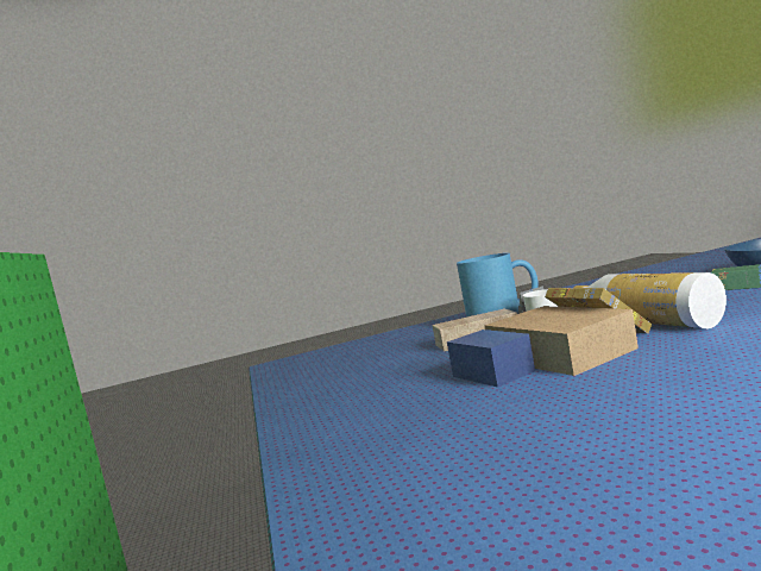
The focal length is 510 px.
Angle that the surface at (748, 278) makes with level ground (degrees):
90°
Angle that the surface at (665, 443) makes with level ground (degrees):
0°
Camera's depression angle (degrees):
6°
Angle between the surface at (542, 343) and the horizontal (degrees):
90°
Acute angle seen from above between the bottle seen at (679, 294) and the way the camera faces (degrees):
23°
